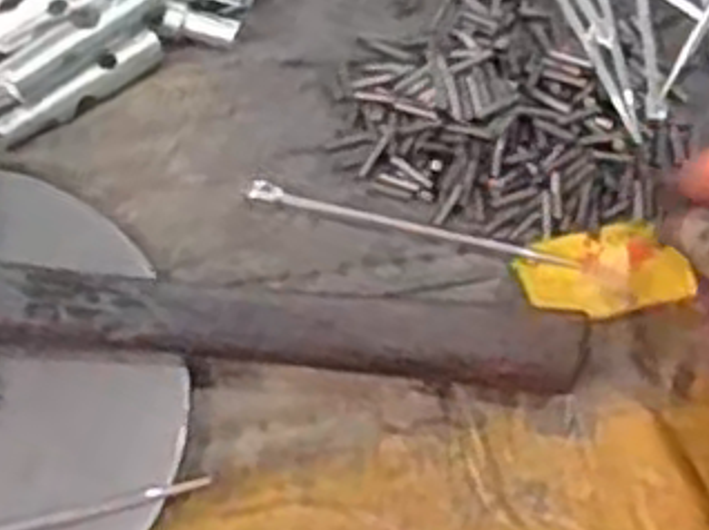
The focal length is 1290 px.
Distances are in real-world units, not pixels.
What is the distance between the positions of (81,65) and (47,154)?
2.6 centimetres

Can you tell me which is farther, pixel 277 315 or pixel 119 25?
pixel 119 25

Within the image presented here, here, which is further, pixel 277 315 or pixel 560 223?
pixel 560 223

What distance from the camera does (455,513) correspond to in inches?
12.69

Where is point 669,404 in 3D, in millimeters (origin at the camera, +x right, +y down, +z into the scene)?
(81, 36, 336)

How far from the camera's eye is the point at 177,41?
1.197ft

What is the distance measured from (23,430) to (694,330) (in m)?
0.176

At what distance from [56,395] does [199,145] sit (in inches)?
3.19

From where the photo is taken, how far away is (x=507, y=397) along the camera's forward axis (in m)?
0.333

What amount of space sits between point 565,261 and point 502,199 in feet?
0.078

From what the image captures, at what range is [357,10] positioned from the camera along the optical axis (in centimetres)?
37.9

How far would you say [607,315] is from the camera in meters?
0.348

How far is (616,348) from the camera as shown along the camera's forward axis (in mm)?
343

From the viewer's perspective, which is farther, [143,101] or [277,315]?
[143,101]

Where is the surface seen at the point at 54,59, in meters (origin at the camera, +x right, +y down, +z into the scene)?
(-0.081, -0.056, 0.344)

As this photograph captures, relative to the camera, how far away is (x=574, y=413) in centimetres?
33.5

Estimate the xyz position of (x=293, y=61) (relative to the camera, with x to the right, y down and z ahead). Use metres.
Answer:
(-0.018, -0.059, 0.368)

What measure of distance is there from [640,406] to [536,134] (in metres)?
0.078

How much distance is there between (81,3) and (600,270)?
0.160m

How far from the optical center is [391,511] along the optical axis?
323 mm

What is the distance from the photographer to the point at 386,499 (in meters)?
0.324
